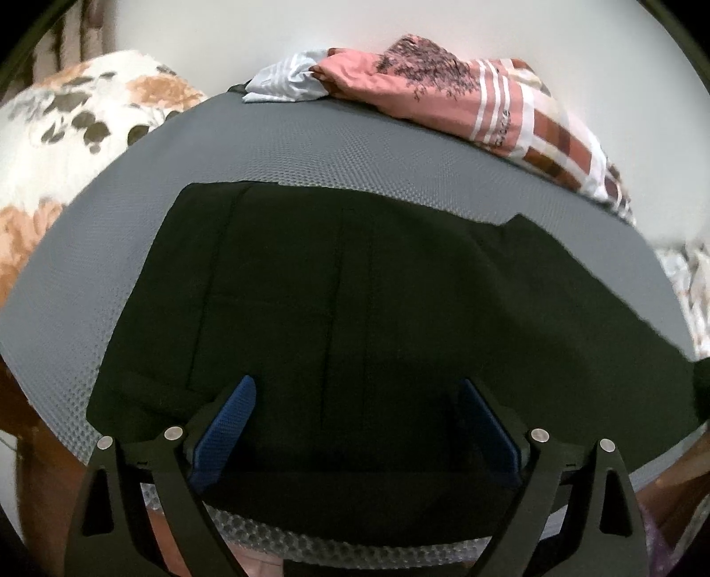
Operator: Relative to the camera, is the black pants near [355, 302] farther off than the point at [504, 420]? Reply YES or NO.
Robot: YES
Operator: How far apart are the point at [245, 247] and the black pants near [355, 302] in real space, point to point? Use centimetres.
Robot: About 6.2 centimetres
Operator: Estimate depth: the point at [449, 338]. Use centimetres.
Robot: About 13.0 centimetres
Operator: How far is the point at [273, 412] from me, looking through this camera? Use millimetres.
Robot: About 99 millimetres
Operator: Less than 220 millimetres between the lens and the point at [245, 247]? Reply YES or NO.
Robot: YES
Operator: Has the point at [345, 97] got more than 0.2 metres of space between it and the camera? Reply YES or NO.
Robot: YES
